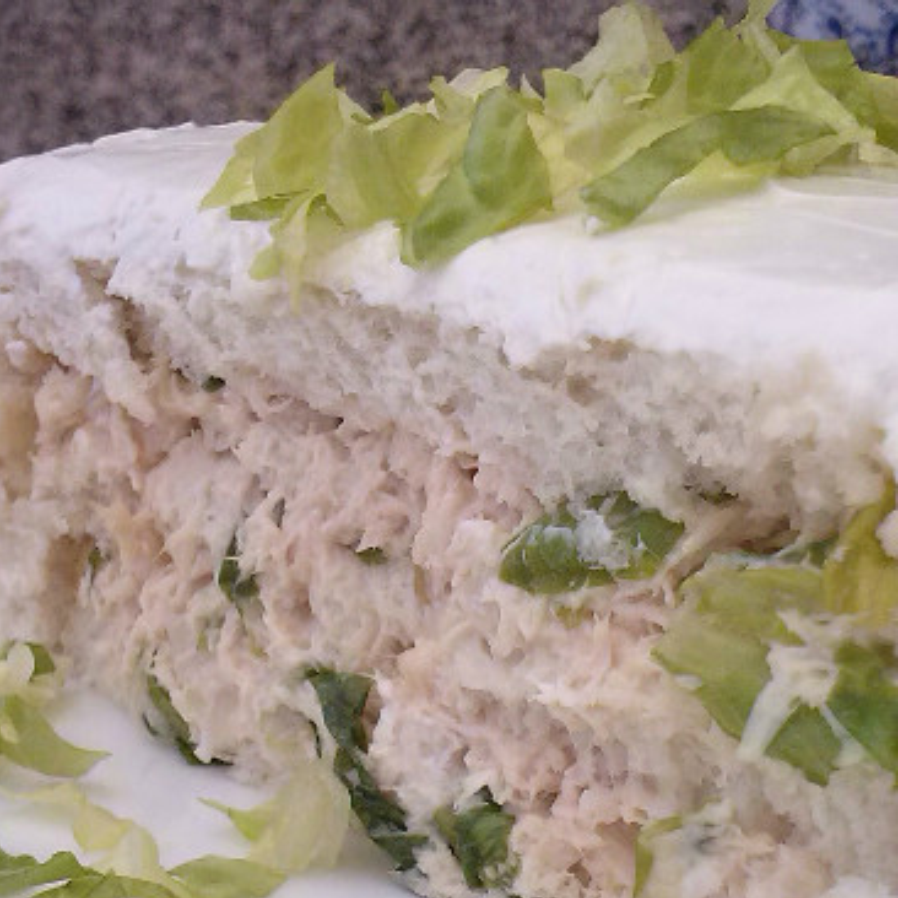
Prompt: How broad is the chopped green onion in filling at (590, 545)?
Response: 0.8 cm

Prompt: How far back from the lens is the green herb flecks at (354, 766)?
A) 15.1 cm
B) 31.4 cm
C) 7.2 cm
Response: B

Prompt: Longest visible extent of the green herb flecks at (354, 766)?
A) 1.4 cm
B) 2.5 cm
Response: B

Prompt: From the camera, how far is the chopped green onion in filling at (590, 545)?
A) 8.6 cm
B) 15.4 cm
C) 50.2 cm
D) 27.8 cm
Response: D

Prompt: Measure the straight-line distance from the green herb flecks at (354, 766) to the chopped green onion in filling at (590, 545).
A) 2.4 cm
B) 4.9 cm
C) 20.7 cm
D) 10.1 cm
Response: B

